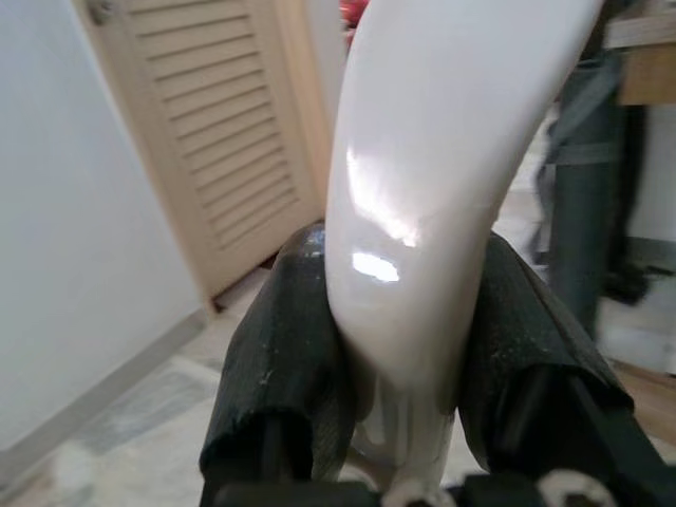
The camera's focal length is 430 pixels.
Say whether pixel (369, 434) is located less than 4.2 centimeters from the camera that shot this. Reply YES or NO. NO
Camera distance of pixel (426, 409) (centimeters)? The camera is separated from pixel (426, 409) by 6.8 centimeters.
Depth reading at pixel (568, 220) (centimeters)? The camera depth at pixel (568, 220) is 92.7 centimeters.
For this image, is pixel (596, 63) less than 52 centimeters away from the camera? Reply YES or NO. NO
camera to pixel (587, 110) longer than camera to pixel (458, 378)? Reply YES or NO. YES
